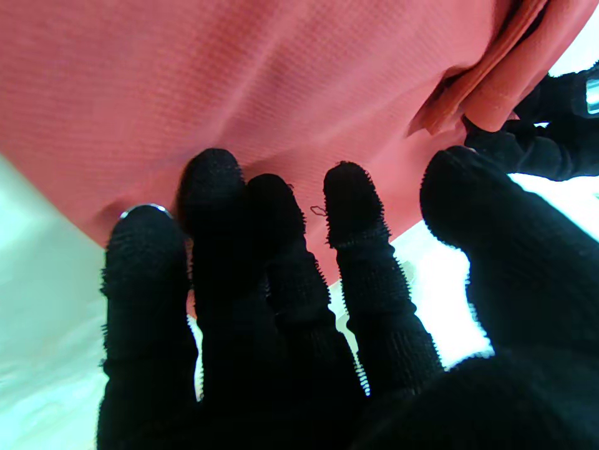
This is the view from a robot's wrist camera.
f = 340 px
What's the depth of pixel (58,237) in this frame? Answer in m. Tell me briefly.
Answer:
The camera sees pixel (58,237) at a depth of 0.106m.
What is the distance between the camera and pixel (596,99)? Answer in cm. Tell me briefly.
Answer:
In this image, the depth of pixel (596,99) is roughly 13.9cm.
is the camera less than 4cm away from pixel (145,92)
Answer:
No
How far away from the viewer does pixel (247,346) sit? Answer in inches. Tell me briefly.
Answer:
The camera is separated from pixel (247,346) by 3.4in.
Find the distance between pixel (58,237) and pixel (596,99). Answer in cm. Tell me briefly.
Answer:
Between pixel (58,237) and pixel (596,99), the distance is 21.1cm.
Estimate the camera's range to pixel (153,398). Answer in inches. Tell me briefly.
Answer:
Measured from the camera, pixel (153,398) is 3.1in away.
